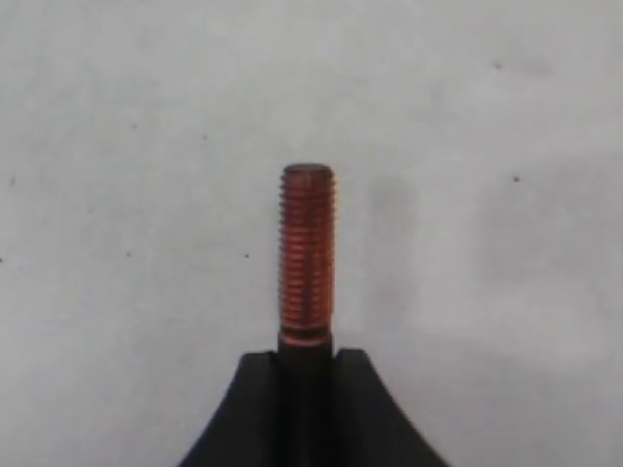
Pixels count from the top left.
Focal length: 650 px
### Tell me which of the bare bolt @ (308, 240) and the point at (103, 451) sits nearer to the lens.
bare bolt @ (308, 240)

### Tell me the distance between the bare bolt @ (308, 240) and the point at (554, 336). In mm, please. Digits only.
68

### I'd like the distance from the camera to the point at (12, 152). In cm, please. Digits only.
14.1

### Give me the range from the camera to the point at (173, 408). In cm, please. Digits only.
15.5

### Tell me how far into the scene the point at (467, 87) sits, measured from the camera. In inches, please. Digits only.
5.0

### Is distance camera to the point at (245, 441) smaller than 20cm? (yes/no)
Yes

